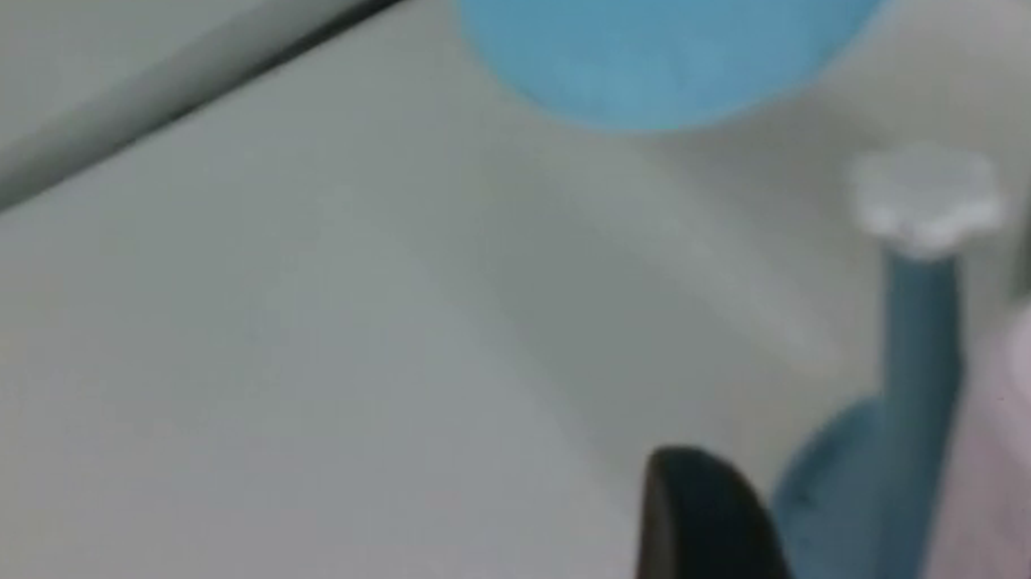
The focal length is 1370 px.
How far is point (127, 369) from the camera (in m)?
0.510
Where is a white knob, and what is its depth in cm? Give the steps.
Location: (921, 197)
Opposite edges: (854, 212), (1000, 192)
Span in pixels = sqrt((1000 - 854)**2 + (212 - 192)**2) = 147 px
True span ~ 3.4 cm
Distance = focal length * true span / span in pixels = 1370 * 3.4 / 147 = 31.7 cm
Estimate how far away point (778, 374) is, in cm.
45.6
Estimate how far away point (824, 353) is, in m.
0.460
